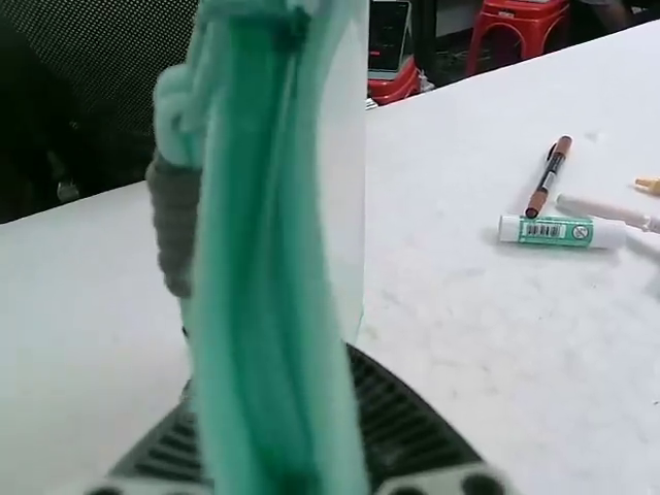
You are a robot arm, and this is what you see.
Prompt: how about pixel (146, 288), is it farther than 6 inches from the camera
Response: Yes.

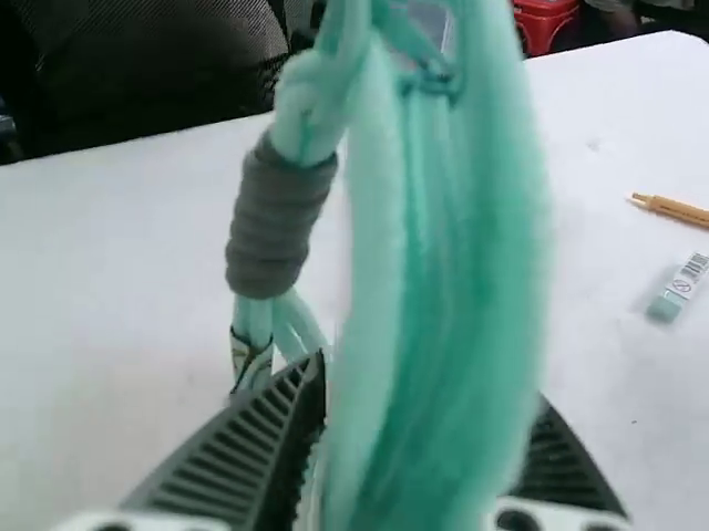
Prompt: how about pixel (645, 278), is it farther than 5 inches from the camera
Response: Yes.

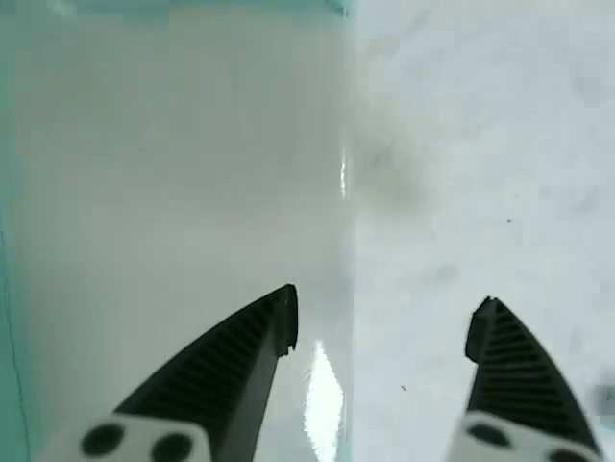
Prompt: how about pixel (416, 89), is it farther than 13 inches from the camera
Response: No.

